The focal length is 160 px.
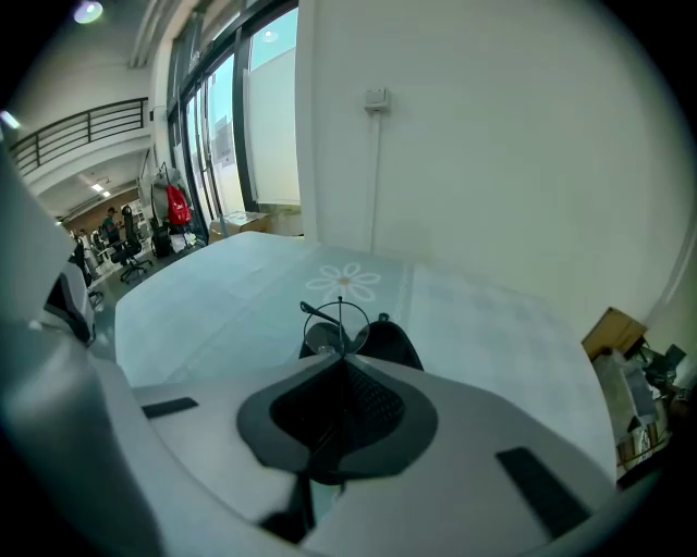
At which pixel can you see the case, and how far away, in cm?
[394,343], 19.0 cm

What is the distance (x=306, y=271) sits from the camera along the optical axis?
383mm

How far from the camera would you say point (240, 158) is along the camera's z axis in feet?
3.742

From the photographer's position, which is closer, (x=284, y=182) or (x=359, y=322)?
(x=359, y=322)

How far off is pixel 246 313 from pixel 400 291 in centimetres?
29.7

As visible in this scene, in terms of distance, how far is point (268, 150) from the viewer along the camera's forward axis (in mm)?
1061

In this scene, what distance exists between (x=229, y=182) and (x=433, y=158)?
1.937m

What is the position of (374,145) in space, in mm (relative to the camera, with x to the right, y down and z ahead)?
(97, -478, 504)

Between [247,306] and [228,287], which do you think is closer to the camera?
[247,306]

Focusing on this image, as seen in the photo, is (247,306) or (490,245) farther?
(490,245)

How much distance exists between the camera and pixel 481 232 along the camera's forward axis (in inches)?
18.74

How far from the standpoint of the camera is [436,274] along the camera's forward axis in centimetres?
37.5

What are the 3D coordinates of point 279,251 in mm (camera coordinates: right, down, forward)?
(-207, -73, 475)

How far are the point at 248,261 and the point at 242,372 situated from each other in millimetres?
332

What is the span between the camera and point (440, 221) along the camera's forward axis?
536mm

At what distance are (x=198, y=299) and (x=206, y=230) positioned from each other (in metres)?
2.952

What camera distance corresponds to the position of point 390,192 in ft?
1.873

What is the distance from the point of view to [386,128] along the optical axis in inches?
17.93
